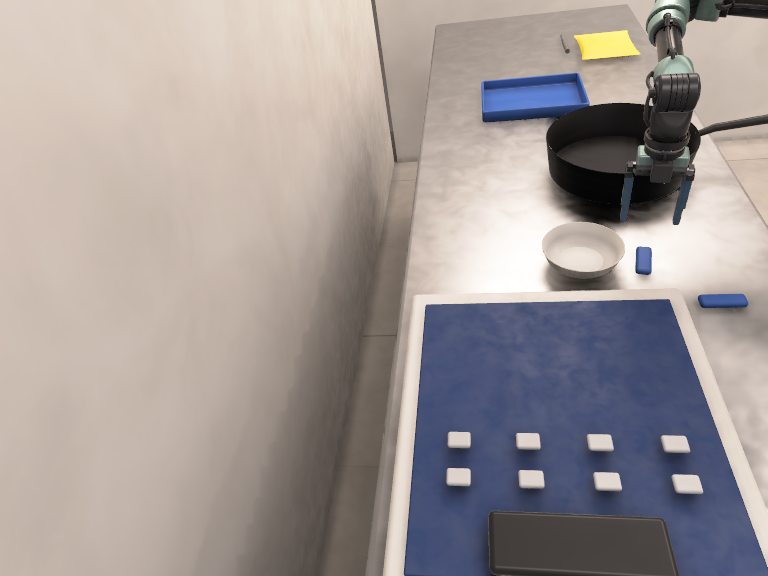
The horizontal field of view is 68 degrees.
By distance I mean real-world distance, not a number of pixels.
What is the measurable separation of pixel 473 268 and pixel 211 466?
652 mm

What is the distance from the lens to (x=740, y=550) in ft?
2.289

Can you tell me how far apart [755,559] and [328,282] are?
1.407 meters

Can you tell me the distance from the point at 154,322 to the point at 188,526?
14.46 inches

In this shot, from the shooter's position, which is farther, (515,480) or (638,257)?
(638,257)

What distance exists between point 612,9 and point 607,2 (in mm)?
582

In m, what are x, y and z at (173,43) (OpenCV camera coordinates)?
(-0.361, -0.419, 0.971)

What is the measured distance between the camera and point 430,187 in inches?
57.32

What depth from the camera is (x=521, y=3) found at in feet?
8.946

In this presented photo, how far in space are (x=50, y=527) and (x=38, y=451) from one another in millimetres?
96

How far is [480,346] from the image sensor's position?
99.6cm

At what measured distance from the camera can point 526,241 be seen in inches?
48.99

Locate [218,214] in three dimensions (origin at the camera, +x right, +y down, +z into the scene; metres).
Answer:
(-0.327, -0.145, 1.119)

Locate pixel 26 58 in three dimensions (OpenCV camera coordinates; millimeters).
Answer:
(-413, -265, 654)

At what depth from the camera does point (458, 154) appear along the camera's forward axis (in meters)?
1.557

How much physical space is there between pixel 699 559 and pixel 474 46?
188.3 cm

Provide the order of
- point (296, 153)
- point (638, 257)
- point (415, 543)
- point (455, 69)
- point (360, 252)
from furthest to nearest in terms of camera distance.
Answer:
point (360, 252) > point (455, 69) > point (296, 153) > point (638, 257) > point (415, 543)

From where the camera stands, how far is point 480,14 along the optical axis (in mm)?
2781

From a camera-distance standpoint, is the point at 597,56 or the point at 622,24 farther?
the point at 622,24

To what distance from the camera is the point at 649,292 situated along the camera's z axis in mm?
1042

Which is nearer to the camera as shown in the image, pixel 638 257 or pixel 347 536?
pixel 638 257

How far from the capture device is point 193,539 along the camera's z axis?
0.991 m

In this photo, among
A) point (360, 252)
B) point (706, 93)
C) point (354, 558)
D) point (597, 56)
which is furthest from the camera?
point (706, 93)
